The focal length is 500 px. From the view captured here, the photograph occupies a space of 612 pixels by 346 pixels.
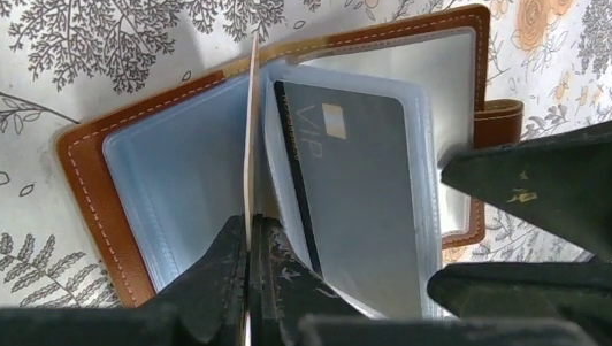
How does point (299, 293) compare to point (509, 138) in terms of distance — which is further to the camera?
point (509, 138)

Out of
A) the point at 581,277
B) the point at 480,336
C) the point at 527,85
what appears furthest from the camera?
the point at 527,85

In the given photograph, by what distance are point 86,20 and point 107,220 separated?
5.8cm

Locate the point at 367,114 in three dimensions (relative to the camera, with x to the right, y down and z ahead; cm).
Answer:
(1.7, -1.7, 14.1)

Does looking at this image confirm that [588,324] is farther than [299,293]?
Yes

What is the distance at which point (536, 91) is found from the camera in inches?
13.14

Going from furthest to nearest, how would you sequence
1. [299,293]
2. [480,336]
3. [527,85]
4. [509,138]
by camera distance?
1. [527,85]
2. [509,138]
3. [299,293]
4. [480,336]

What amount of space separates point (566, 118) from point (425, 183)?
289 millimetres

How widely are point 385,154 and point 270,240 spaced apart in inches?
1.79

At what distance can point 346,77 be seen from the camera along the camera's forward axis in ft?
0.473

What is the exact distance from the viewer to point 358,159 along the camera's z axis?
5.96 inches

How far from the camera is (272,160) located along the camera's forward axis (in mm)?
172

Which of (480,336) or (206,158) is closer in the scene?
(480,336)

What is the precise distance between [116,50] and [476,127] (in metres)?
0.134

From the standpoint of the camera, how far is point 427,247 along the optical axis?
150 mm

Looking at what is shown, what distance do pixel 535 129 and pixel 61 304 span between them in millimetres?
312

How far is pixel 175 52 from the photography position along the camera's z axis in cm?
14.9

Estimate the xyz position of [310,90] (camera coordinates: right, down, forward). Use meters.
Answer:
(0.001, -0.026, 0.154)

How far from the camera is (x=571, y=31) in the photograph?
34.9 cm

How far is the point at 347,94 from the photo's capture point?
14.4 centimetres

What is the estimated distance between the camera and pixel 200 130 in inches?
6.11

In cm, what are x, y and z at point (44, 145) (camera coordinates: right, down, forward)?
(-7.1, -0.7, 12.8)

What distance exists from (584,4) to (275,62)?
0.933 feet
